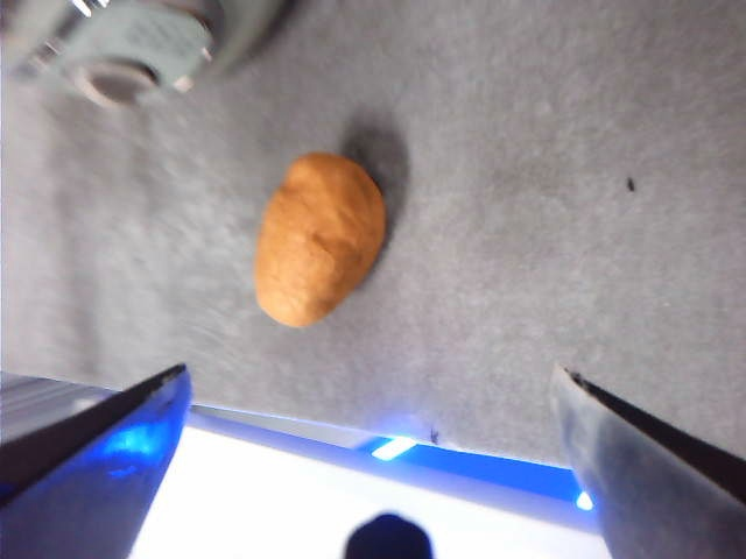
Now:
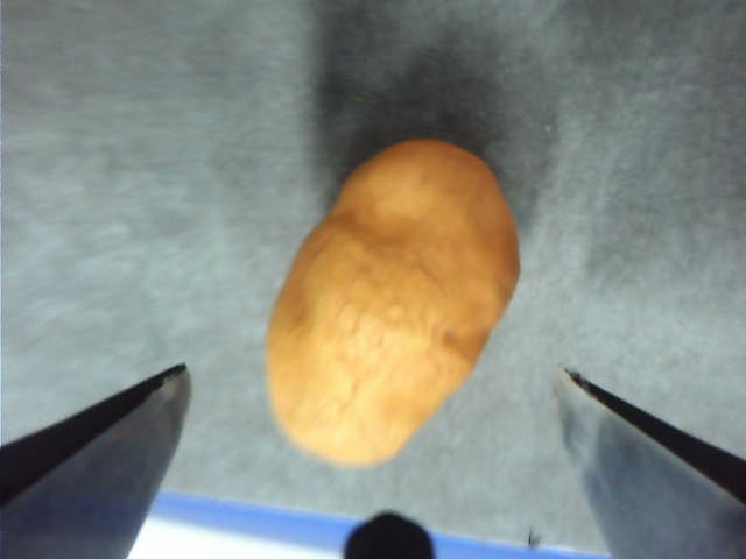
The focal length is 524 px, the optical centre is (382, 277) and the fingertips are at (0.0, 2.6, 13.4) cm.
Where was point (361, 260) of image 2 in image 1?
[280, 201]
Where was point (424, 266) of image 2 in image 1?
[304, 201]
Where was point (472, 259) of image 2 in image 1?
[325, 197]
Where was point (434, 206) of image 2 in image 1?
[309, 175]
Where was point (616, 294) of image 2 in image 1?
[449, 243]
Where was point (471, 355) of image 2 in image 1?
[332, 251]
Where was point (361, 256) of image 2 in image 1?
[281, 200]
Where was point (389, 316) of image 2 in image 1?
[288, 225]
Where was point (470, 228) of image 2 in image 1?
[324, 183]
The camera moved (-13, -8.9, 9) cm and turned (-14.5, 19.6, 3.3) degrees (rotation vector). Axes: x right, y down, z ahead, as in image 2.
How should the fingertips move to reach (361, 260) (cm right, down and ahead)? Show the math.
In image 1: (280, 201)
Lens distortion: small
With the camera's turn undone = (280, 201) rotated by (14.5, -19.6, -3.3) degrees = (43, 46)
Shift in x = 43 - 361 = -318 px
Pixels from centre = 43 - 382 = -339 px
Depth = (focal length * move right - pixels from centre * move ahead) / shift = (524 * (-13) - (-339) * 9) / (-318) = (-6812 - (-3051)) / (-318) = -3761 / (-318) = 11.8 cm
Right of the camera = (x - centre x) * depth / focal length = (361 - 382) * 11.8 / 524 = -0.5 cm
Down from the camera = (y - centre y) * depth / focal length = (260 - 277) * 11.8 / 524 = -0.4 cm
From the fingertips = (right, down, depth) - fingertips = (-0.5, -0.4, 11.8) - (0.0, 2.6, 13.4) = (-0.5, -3.0, -1.6) cm
Is that point where the fingertips would close? no
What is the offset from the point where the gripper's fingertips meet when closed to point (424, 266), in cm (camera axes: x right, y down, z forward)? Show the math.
In image 1: (304, 201)
Lens distortion: small
With the camera's turn undone = (304, 201) rotated by (14.5, -19.6, -3.3) degrees = (77, 48)
Shift in x = 77 - 424 = -347 px
Pixels from centre = 77 - 382 = -305 px
Depth = (focal length * move right - pixels from centre * move ahead) / shift = (524 * (-13) - (-305) * 9) / (-347) = (-6812 - (-2745)) / (-347) = -4067 / (-347) = 11.7 cm
Right of the camera = (x - centre x) * depth / focal length = (424 - 382) * 11.7 / 524 = 0.9 cm
Down from the camera = (y - centre y) * depth / focal length = (266 - 277) * 11.7 / 524 = -0.2 cm
From the fingertips = (right, down, depth) - fingertips = (0.9, -0.2, 11.7) - (0.0, 2.6, 13.4) = (0.9, -2.8, -1.7) cm
Is that point where the fingertips would close? no
